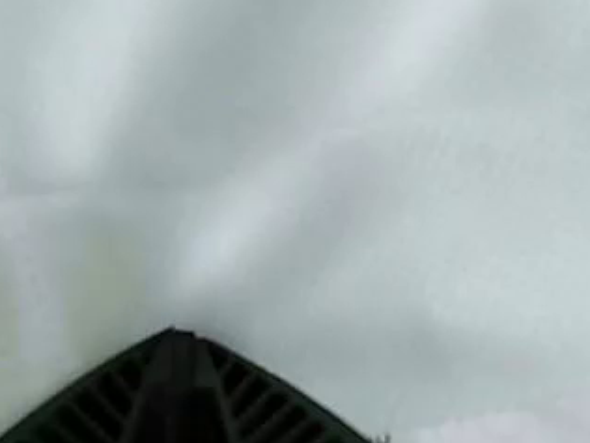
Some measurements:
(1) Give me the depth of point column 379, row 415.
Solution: 131 mm from the camera.
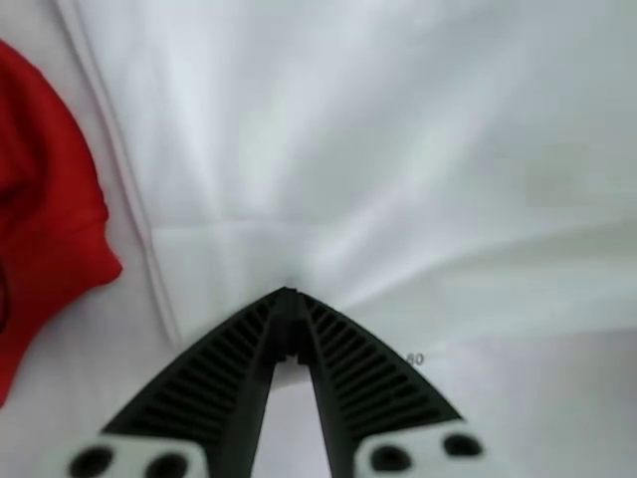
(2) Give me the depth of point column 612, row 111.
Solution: 112 mm from the camera.
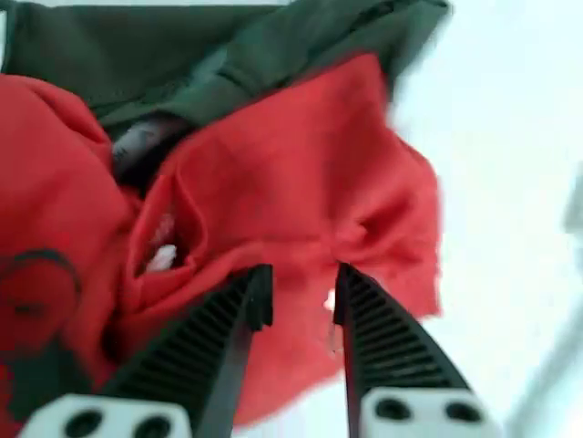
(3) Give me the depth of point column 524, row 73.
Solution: 155 mm from the camera.
